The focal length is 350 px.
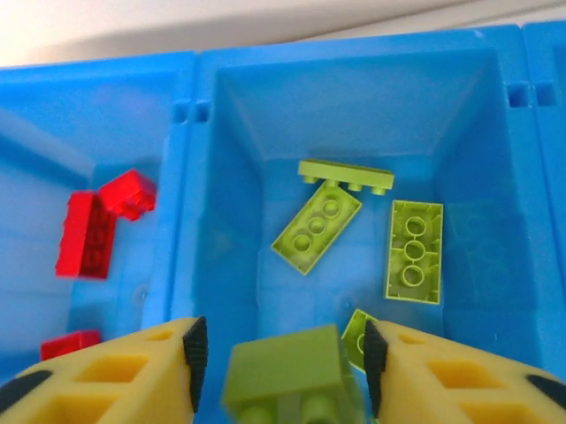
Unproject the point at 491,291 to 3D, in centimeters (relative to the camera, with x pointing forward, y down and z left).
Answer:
(16.3, 3.7, -9.9)

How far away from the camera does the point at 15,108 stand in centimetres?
20.6

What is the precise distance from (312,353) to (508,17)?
0.333 metres

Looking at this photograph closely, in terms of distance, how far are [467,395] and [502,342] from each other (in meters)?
0.118

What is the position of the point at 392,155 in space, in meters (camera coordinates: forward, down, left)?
(0.254, -0.042, -0.081)

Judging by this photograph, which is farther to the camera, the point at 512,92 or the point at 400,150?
the point at 400,150

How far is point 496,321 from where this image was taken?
158 millimetres

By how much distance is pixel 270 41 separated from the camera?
317 mm

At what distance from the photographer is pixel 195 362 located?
8.4 cm

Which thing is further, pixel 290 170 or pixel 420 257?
pixel 290 170

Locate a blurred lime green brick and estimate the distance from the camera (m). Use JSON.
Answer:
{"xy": [287, 372], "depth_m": 0.088}

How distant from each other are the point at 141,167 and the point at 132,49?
118 millimetres

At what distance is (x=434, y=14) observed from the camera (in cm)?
29.7

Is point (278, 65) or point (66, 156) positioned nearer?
point (278, 65)

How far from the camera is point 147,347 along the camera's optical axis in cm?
7.3

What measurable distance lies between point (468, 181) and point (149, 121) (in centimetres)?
19.4

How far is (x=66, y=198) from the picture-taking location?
0.880ft

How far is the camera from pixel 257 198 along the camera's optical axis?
0.250 meters
